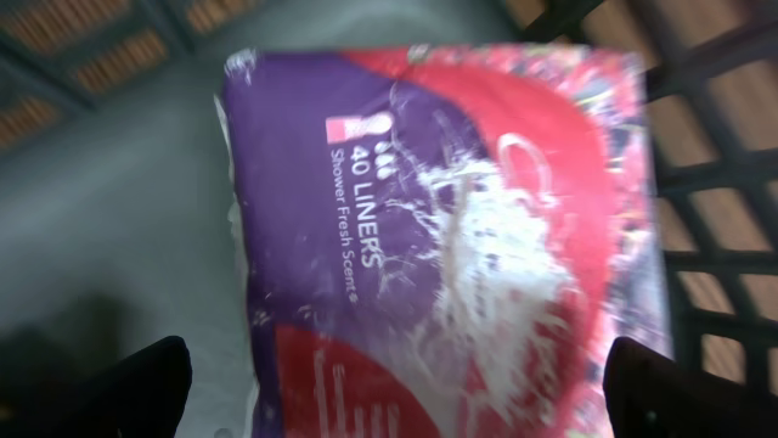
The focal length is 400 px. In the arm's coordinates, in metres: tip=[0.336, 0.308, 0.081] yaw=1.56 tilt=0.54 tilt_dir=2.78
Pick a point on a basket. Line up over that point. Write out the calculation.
Basket: pixel (711, 78)
Spot straight below the gripper: (385, 358)
Gap right in the picture ≈ 0.096 m
Gap up in the picture ≈ 0.077 m
Picture right, in the arm's axes = (cos(yaw), sin(yaw)) = (cos(1.56), sin(1.56)) = (0.011, 1.000)
Picture up, in the arm's axes = (-sin(yaw), cos(yaw)) = (-1.000, 0.011)
Move = gap right · picture right + gap up · picture up = 0.096 · (0.011, 1.000) + 0.077 · (-1.000, 0.011) = (-0.076, 0.097) m
Goal = tip + move = (0.336, 0.308) + (-0.076, 0.097) = (0.260, 0.405) m
Length of the move = √((-0.076)² + 0.097²) = 0.123 m
Already lined up (within 0.02 m)? 0.123 ≥ 0.02, so no
